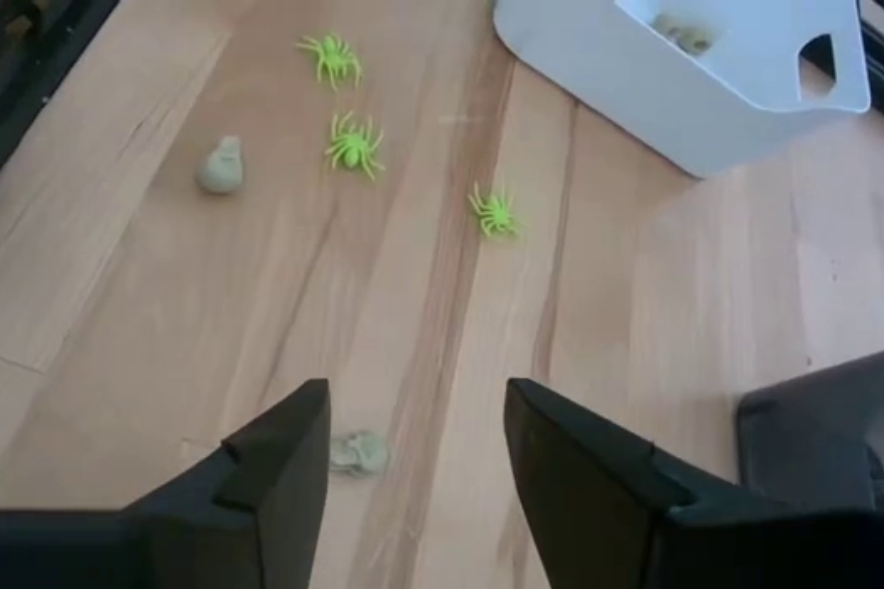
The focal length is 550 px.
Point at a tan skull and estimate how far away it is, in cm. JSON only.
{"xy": [358, 451], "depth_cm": 20.4}
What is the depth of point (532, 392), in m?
0.10
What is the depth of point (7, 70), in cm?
20.1
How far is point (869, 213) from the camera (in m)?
0.42
